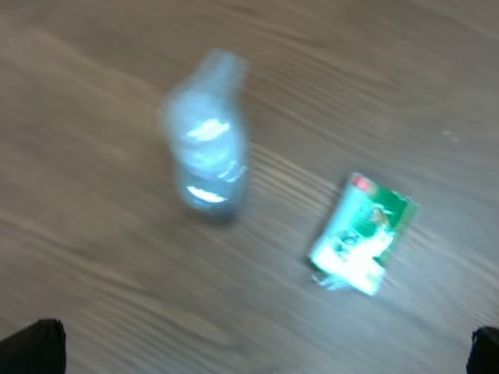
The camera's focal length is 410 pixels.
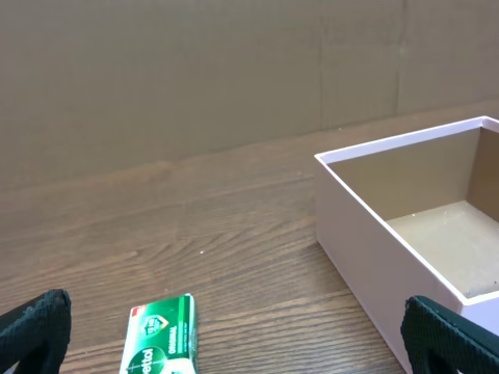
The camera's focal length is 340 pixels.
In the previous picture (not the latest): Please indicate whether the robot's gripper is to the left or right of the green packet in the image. left
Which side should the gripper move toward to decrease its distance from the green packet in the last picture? left
